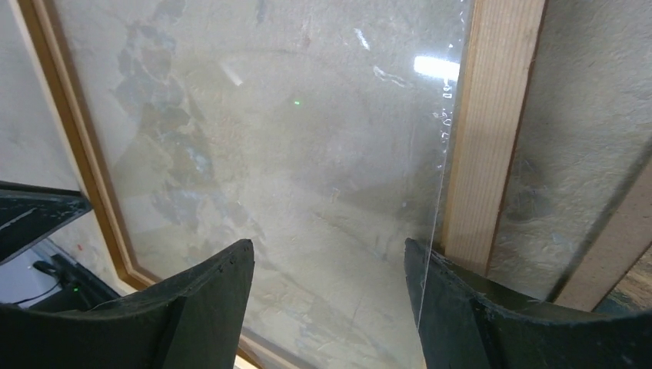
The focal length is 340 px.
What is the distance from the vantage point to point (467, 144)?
11.0cm

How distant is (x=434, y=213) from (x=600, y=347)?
9.8 cm

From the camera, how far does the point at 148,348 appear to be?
0.06 m

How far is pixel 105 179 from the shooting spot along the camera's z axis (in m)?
0.30

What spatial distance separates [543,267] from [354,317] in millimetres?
106

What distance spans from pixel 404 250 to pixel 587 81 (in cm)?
9.5

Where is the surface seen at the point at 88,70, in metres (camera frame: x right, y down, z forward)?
(-0.186, -0.091, 0.252)

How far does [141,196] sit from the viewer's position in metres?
0.28

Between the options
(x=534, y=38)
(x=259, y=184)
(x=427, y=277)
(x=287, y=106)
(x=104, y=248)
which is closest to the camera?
(x=534, y=38)

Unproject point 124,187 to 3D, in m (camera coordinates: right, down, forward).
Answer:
(-0.186, -0.002, 0.295)

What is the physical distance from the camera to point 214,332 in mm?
97

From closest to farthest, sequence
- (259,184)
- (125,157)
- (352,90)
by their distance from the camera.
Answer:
(352,90) → (259,184) → (125,157)

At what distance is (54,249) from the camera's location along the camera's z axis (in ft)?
1.62

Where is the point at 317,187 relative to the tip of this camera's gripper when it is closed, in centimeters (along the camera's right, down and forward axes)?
(-0.6, -2.7, 2.4)

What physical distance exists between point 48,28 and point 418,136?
0.959 feet

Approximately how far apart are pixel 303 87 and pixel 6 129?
0.48 meters

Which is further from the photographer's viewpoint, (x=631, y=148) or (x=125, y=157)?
(x=125, y=157)

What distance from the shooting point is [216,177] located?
215mm

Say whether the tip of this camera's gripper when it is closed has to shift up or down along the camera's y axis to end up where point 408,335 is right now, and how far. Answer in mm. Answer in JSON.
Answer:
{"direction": "down", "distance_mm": 52}

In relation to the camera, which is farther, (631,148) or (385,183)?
(385,183)

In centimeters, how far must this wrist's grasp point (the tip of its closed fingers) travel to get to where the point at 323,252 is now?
4.1

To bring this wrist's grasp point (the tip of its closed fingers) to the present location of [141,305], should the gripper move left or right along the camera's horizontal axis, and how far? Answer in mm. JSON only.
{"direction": "left", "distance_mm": 40}

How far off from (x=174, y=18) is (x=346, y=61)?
0.364 feet

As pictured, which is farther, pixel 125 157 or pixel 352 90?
pixel 125 157

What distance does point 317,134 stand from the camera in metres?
0.16

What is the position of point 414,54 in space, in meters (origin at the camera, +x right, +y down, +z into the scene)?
(0.030, -0.050, 0.122)

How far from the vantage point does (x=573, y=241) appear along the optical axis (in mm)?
117
